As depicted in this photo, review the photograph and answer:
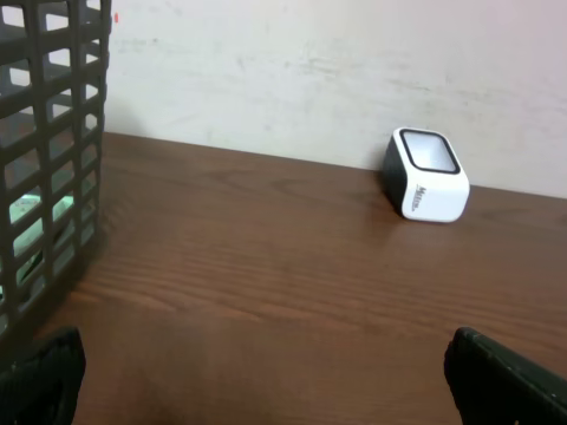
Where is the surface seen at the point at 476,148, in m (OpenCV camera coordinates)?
(0.310, -0.104, 0.634)

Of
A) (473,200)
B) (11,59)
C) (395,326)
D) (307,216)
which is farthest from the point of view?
(473,200)

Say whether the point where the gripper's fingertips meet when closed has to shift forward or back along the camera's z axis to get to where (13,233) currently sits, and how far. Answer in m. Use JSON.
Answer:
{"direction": "forward", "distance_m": 0.093}

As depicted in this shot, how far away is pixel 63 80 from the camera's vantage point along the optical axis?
0.640ft

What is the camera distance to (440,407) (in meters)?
0.28

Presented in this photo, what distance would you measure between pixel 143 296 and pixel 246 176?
26.4 cm

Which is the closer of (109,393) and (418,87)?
(109,393)

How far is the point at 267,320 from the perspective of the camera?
319 millimetres

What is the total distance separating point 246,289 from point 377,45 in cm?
40.1

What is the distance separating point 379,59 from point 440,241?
27.0 cm

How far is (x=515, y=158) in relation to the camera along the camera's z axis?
0.65 m

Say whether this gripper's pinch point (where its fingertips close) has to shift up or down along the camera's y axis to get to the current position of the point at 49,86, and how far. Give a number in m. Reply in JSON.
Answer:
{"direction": "up", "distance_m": 0.096}

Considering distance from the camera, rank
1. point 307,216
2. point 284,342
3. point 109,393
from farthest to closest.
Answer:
point 307,216, point 284,342, point 109,393

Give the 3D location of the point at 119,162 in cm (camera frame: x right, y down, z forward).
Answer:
(-22.2, -6.8, 50.7)

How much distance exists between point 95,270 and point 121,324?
68 millimetres

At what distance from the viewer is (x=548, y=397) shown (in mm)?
65

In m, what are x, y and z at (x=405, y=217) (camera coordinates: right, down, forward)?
(0.162, 0.007, 0.520)

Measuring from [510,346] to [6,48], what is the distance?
1.360 feet

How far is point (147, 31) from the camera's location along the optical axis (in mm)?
521

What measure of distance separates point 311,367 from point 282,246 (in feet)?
0.49

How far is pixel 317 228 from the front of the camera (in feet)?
1.50

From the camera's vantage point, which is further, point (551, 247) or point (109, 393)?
point (551, 247)

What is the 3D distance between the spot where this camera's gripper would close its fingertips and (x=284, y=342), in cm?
21.8

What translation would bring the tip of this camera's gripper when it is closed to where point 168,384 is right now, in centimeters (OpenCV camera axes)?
(-7.1, 8.2, 15.8)

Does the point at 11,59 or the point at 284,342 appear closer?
the point at 11,59

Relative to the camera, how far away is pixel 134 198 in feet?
1.44

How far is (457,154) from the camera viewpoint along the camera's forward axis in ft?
2.09
